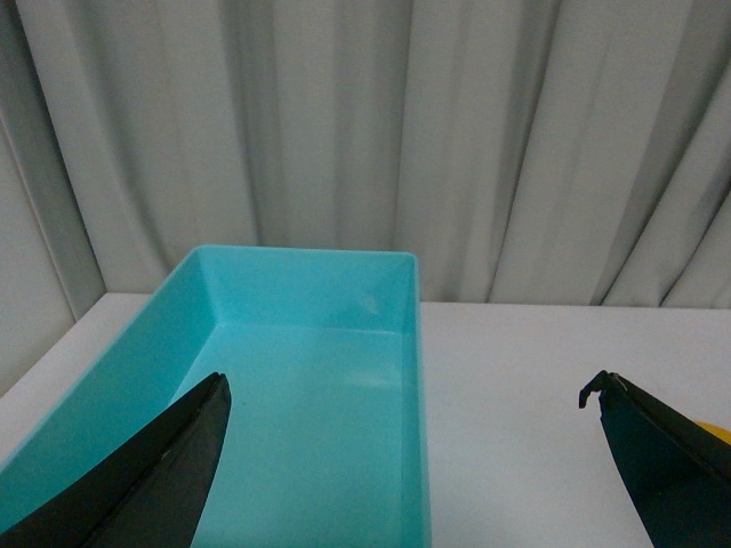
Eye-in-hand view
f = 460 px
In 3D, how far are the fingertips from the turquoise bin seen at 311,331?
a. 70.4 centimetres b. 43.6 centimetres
b
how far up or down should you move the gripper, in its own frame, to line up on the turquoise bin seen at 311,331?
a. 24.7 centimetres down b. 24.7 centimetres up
a
